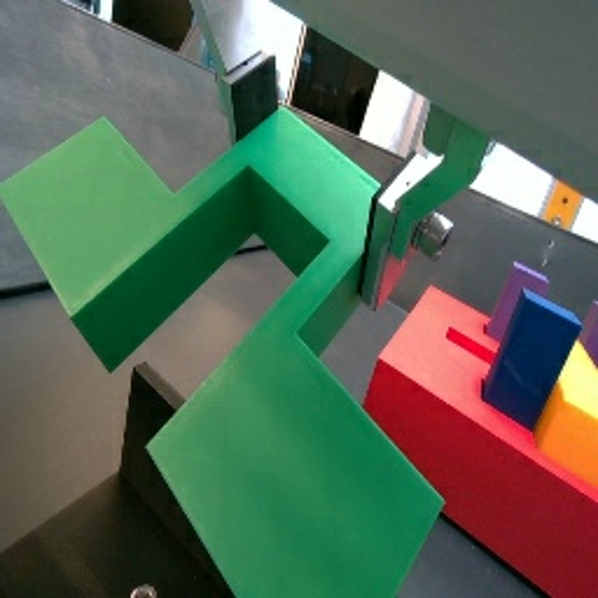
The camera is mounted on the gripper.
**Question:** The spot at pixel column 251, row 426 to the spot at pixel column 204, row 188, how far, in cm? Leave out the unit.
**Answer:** 6.7

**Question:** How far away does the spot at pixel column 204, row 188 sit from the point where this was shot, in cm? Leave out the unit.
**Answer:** 12.6

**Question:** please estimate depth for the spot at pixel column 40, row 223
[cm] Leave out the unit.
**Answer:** 11.9

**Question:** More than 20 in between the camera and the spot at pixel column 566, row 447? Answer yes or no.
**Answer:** no

